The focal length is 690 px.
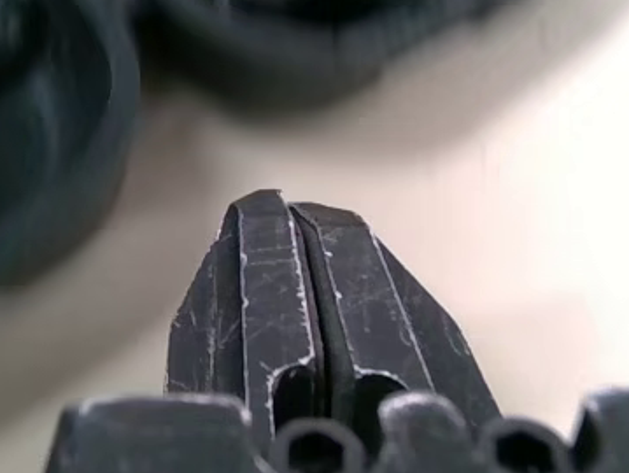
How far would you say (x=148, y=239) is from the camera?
0.121m

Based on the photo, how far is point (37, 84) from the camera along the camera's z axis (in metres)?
0.117

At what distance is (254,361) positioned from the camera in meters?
0.063

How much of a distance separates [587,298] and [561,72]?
0.175 ft

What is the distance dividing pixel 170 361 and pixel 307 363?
0.013 m

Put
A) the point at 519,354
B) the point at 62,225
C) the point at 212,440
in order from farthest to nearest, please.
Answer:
the point at 519,354 > the point at 62,225 > the point at 212,440

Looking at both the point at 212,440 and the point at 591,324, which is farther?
the point at 591,324

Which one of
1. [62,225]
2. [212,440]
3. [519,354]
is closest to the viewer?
[212,440]

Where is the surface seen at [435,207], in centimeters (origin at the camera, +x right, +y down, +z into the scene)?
(2.3, -0.6, 13.6)

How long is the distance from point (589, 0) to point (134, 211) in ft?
0.395

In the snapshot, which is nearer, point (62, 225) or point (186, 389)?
point (186, 389)

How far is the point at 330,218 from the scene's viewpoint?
0.283ft

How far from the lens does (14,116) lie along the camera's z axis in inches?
4.56

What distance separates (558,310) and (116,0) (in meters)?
0.096

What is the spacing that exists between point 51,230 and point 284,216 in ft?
0.130

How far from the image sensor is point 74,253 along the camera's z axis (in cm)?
11.7

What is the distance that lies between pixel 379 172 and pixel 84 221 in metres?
0.057

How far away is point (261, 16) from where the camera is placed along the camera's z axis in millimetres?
126

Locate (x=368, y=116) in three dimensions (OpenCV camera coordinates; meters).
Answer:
(0.011, -0.025, 0.142)

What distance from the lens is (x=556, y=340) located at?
12.9cm

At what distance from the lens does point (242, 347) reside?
65 mm

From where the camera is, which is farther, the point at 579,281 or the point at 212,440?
the point at 579,281

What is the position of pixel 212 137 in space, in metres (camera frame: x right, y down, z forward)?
(-0.020, -0.019, 0.133)
